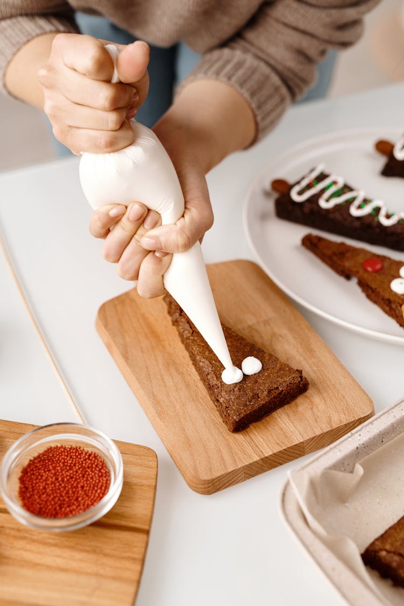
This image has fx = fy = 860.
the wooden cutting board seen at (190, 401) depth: 0.577 meters
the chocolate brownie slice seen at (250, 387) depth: 0.571 meters
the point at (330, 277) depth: 0.689 meters
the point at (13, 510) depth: 0.493 meters
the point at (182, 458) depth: 0.543 meters
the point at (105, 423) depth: 0.581 meters
